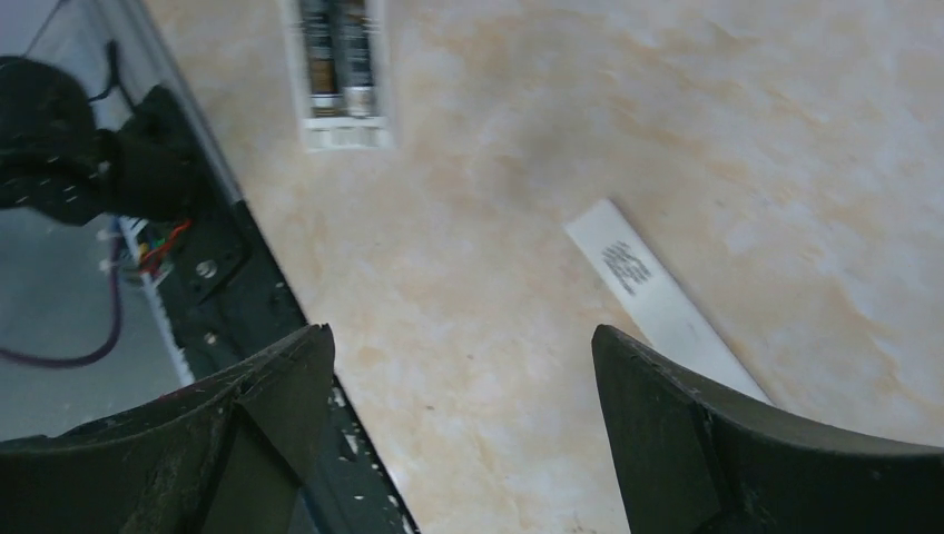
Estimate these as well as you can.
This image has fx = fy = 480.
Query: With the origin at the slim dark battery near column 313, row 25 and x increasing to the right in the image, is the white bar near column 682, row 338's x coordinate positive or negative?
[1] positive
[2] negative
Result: 1
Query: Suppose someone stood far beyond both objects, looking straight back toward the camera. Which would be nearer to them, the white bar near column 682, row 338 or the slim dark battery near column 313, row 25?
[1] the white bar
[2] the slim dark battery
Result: 1
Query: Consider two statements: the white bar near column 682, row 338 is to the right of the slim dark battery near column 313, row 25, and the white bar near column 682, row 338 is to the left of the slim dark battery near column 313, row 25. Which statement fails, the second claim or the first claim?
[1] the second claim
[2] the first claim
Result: 1
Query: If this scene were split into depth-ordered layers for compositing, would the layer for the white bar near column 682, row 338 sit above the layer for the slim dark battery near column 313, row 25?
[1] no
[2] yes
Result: 1
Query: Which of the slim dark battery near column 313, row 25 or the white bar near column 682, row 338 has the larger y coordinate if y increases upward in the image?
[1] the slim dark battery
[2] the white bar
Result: 1
